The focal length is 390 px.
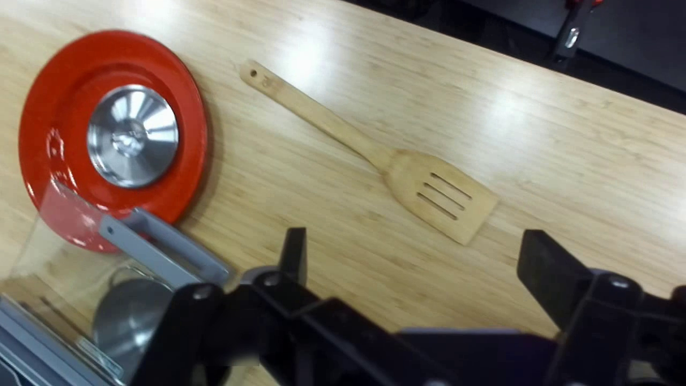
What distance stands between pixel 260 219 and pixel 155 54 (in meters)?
0.220

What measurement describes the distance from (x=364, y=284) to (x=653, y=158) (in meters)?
0.294

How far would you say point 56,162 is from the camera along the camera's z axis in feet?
1.578

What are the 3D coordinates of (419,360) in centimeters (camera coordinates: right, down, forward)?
(1.5, 3.2, 7.5)

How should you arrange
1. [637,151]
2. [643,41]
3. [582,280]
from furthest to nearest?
[643,41]
[637,151]
[582,280]

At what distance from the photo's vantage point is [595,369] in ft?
0.241

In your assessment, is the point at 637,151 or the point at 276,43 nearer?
the point at 637,151

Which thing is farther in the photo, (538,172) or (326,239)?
(326,239)

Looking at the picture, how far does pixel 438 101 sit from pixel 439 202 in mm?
102

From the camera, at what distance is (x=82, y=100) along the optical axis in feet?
1.573

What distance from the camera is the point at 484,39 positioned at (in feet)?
1.521

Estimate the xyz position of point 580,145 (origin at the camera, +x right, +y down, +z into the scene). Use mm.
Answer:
(223, -47, 370)

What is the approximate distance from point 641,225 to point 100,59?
1.962 feet

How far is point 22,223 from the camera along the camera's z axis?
1.642 ft

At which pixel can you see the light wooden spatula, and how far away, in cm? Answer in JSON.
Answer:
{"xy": [400, 169], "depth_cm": 39.9}

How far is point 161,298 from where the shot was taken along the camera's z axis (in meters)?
0.432

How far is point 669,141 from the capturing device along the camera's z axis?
355 mm

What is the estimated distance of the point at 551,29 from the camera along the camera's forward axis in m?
0.433
